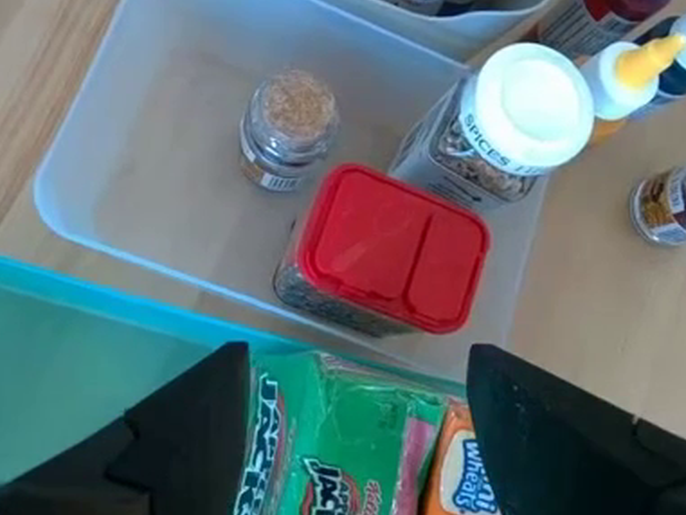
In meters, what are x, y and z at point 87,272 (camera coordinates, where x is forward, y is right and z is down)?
(0.260, -0.117, 0.007)

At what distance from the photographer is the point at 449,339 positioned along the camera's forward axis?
29.1 cm

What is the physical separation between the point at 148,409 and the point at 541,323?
10.74 inches

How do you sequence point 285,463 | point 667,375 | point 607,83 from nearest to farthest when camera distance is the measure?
point 285,463, point 607,83, point 667,375

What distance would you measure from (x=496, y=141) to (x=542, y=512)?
141 mm

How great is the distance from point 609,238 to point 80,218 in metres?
0.276

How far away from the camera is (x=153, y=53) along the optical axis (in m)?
0.276

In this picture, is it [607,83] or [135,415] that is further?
[607,83]

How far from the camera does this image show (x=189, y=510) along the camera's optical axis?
6.8 centimetres

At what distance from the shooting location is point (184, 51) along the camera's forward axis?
11.29 inches

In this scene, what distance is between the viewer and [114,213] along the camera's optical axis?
26.7 centimetres

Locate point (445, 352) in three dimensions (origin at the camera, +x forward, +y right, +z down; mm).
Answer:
(291, 50, 47)

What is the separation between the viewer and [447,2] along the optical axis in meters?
0.306

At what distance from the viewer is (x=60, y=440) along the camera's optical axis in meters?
0.245

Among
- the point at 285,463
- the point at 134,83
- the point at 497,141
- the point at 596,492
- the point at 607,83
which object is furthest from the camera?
the point at 134,83

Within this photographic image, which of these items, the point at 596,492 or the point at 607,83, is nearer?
the point at 596,492

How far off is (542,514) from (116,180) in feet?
0.793

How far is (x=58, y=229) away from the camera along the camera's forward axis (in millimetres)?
200

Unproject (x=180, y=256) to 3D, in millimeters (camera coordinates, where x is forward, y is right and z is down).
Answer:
(271, -76, 0)

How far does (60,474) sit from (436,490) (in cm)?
11.8

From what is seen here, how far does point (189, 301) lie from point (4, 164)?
0.348ft

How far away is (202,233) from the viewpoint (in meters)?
0.275

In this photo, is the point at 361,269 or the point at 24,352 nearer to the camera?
the point at 361,269
